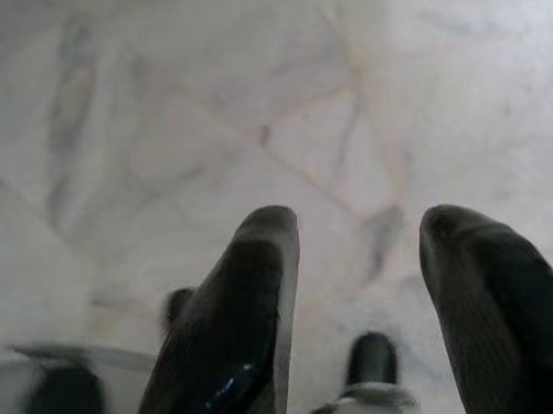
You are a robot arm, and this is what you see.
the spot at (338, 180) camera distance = 0.674 metres
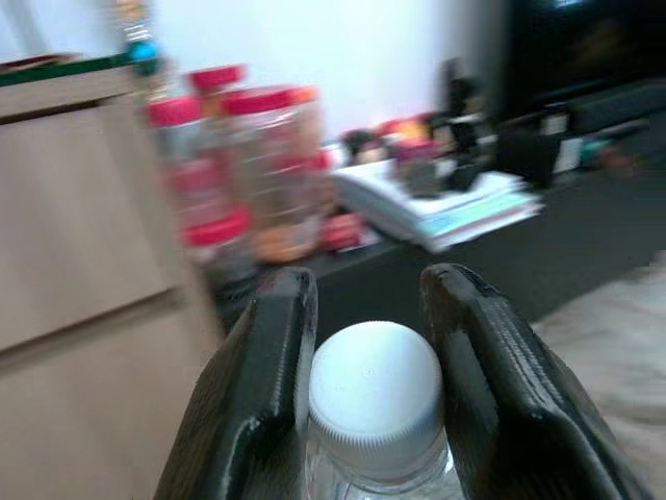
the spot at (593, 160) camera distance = 0.877 metres
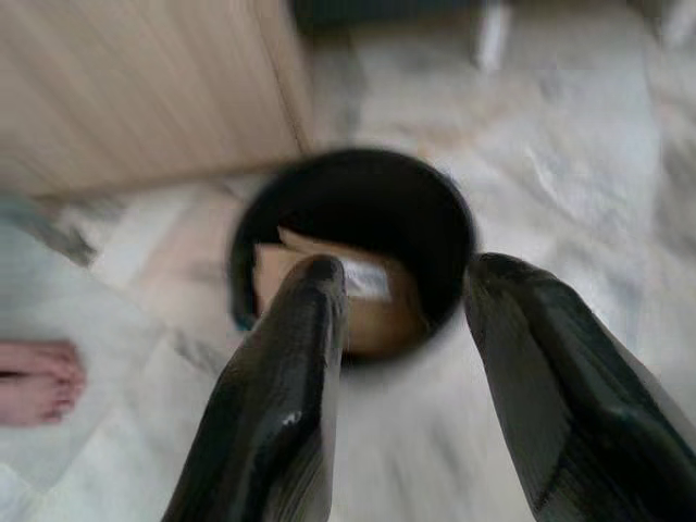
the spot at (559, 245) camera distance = 0.803 metres
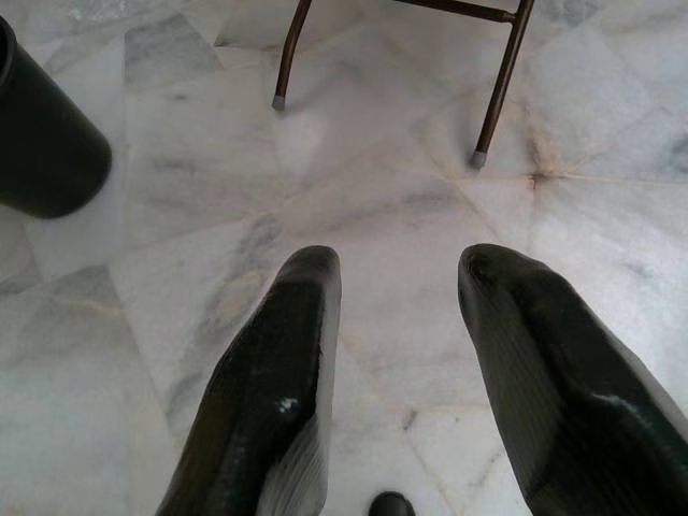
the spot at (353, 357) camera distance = 0.725 metres
